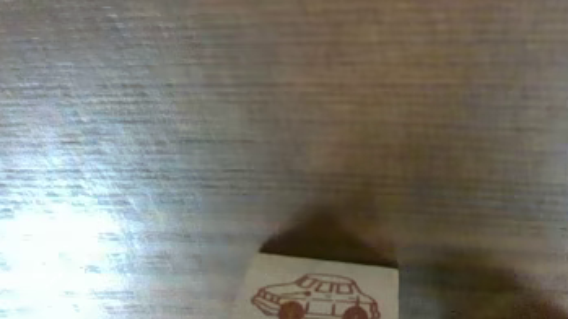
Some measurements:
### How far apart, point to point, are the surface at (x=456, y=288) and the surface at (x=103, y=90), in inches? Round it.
~3in

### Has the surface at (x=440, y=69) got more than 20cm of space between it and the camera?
no

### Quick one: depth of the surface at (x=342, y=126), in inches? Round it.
~4in

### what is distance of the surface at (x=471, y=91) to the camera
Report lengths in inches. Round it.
~3in

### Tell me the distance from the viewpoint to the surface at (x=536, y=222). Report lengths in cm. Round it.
~9cm

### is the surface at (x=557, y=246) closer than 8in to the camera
yes

